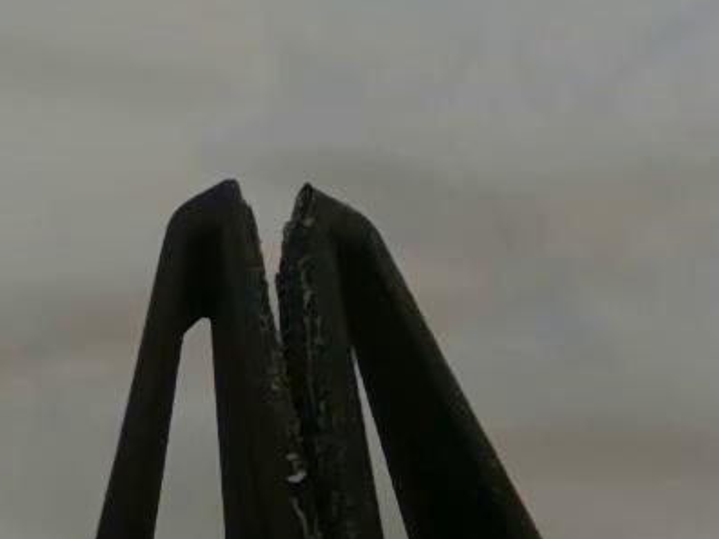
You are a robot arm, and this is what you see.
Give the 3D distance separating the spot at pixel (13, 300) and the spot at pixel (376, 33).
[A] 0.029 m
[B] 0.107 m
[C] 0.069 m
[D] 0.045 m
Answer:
[B] 0.107 m
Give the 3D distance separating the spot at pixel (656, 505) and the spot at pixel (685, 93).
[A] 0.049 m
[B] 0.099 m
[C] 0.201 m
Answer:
[B] 0.099 m
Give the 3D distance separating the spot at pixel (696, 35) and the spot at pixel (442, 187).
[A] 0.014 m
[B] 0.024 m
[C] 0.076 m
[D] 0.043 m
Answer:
[C] 0.076 m
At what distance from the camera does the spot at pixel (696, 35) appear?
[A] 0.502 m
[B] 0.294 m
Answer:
[B] 0.294 m
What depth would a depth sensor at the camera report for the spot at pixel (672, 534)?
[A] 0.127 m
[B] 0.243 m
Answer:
[B] 0.243 m
